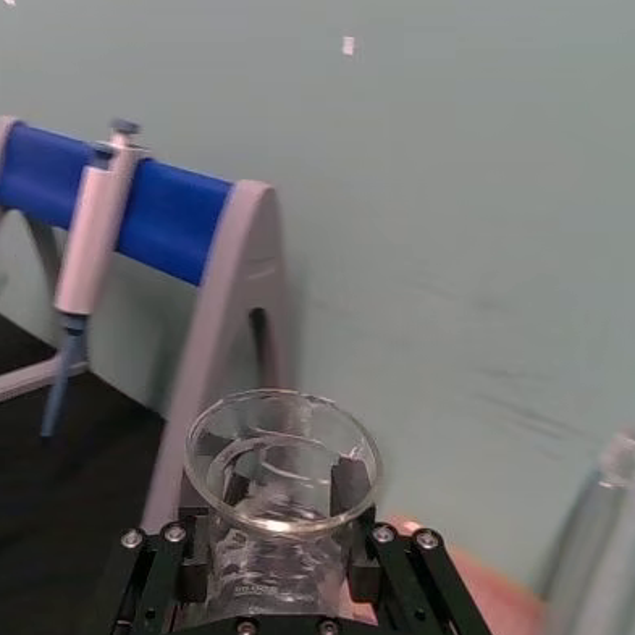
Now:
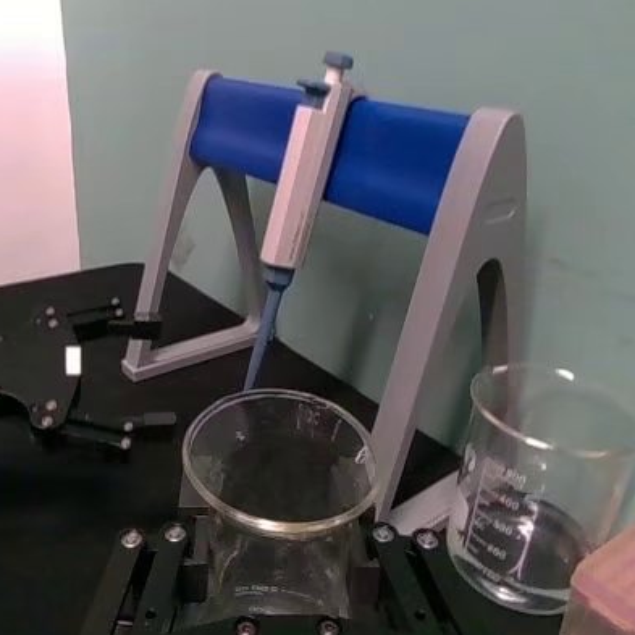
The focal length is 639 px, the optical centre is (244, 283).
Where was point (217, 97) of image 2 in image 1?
[20, 144]
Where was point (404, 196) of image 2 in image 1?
[181, 252]
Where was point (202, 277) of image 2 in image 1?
[16, 309]
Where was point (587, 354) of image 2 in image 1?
[346, 380]
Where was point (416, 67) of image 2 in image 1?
[203, 127]
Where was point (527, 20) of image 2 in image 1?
[289, 98]
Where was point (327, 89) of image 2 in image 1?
[114, 152]
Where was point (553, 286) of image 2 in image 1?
[317, 325]
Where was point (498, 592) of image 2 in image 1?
hidden
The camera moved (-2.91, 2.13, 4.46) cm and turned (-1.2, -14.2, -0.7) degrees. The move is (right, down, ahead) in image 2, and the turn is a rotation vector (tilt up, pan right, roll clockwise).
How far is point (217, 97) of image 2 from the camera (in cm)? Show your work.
In image 1: (20, 144)
Lens distortion: small
With the camera's turn undone = (20, 144) rotated by (1.2, 14.2, 0.7) degrees = (188, 136)
Shift in y = 136 − 97 = 39 px
Pixels from centre = 136 − 283 = -147 px
Depth = (focal length × move down − pixels from centre × move ahead) / shift = (639 × 2.13 − (-147) × 4.46) / 39 = (1361.07 − (-655.62)) / 39 = 2016.69 / 39 = 51.7 cm
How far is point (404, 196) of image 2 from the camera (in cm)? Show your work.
In image 1: (181, 252)
Lens distortion: small
With the camera's turn undone = (181, 252) rotated by (1.2, 14.2, 0.7) degrees = (341, 238)
Shift in x = 341 − 404 = -63 px
Pixels from centre = 341 − 244 = 97 px
Depth = (focal length × move right − pixels from centre × move ahead) / shift = (639 × (-2.91) − 97 × 4.46) / (-63) = (-1859.49 − 432.62) / (-63) = -2292.11 / (-63) = 36.4 cm
